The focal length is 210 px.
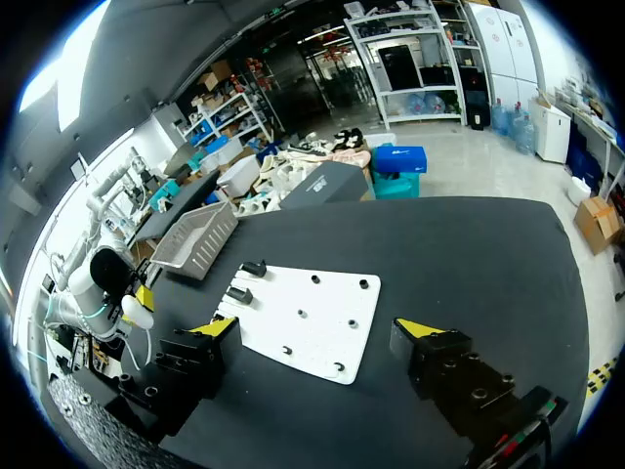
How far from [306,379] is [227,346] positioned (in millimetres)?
201

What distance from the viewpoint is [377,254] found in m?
0.327

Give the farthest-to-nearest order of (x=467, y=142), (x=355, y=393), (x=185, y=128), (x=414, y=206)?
(x=185, y=128) > (x=467, y=142) > (x=414, y=206) > (x=355, y=393)

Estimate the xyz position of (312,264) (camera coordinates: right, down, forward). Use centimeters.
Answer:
(-0.9, 3.4, 37.1)

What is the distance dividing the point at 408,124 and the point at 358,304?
319.3cm

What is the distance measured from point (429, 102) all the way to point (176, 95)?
5.257 meters

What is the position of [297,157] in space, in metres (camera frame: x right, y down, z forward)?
(-0.115, -0.517, 1.134)

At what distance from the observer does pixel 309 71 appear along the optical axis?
9.786 feet

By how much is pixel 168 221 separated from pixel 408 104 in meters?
3.191

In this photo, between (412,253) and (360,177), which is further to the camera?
(360,177)

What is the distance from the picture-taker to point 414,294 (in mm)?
256

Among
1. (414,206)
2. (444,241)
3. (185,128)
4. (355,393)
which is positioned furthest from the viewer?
(185,128)

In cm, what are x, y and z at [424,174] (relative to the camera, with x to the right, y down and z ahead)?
(99.0, -65.6, 163.5)

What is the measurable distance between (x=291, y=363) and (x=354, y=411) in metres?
0.110

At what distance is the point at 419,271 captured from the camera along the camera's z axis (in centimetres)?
27.5

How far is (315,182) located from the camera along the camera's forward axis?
0.829m

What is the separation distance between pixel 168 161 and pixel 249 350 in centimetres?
492.6

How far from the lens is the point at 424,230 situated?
0.318 m

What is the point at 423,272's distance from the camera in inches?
10.71

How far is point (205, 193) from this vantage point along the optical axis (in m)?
1.370

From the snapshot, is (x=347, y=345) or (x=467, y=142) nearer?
(x=347, y=345)

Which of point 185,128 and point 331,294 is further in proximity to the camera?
point 185,128

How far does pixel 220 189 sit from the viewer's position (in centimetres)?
151.6
